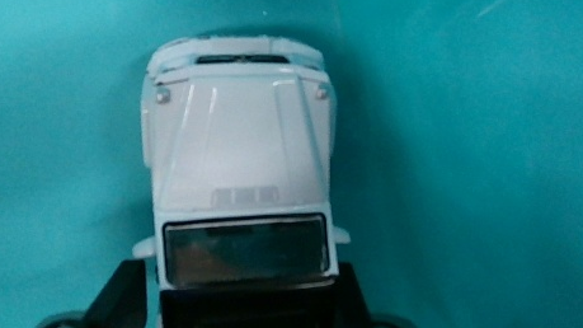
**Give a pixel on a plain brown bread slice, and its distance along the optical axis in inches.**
I'd need a view that shows the plain brown bread slice, and this one doesn't.

**Any white jeep toy in view? Return a boolean.**
True

